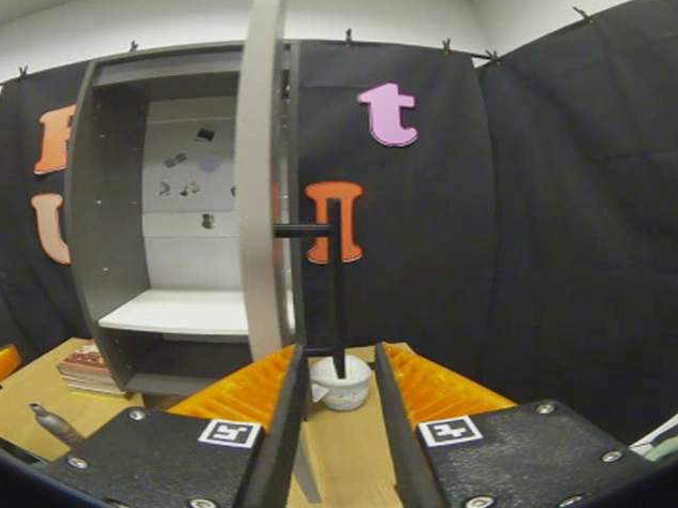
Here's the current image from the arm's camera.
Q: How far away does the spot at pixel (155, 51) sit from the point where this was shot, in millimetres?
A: 440
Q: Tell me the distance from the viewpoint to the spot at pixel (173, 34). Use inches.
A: 40.7
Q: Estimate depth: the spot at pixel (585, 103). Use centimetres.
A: 63.3
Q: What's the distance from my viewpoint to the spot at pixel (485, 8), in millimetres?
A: 1237
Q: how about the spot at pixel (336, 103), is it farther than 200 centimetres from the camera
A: No
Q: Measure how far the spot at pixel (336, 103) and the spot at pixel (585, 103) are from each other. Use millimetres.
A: 680
